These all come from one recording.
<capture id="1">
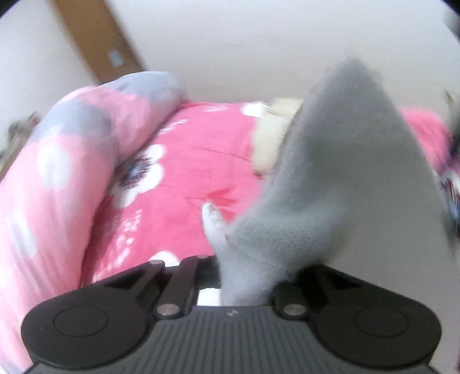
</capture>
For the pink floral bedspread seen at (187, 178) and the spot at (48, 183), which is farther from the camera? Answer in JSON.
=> {"answer": "pink floral bedspread seen at (187, 178)"}
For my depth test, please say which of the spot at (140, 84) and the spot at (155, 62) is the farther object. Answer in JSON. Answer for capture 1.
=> {"answer": "spot at (155, 62)"}
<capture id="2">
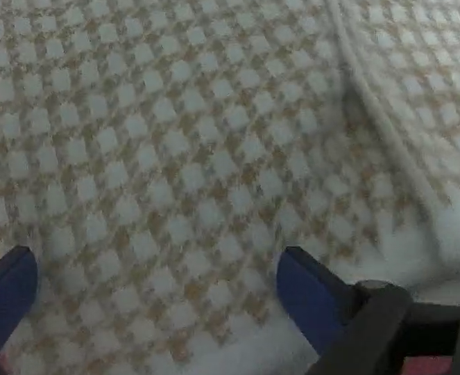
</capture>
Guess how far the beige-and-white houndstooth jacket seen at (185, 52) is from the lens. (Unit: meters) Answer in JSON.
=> {"answer_m": 0.202}
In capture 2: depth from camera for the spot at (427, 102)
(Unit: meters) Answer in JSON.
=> {"answer_m": 0.195}
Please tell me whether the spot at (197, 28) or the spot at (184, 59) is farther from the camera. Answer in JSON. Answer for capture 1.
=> {"answer": "spot at (184, 59)"}
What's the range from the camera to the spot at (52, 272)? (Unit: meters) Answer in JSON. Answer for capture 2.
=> {"answer_m": 0.163}
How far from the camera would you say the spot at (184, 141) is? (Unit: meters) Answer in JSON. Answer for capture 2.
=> {"answer_m": 0.187}
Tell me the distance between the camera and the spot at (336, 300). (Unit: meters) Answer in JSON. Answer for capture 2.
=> {"answer_m": 0.111}
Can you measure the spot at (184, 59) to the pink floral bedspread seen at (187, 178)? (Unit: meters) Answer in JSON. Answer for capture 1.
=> {"answer_m": 1.214}
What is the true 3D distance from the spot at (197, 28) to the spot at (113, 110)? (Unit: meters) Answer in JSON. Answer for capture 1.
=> {"answer_m": 0.946}
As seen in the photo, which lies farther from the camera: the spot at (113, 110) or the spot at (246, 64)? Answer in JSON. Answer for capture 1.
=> {"answer": "spot at (246, 64)"}
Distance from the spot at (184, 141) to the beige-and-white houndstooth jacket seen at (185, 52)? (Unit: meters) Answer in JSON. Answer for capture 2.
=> {"answer_m": 0.040}
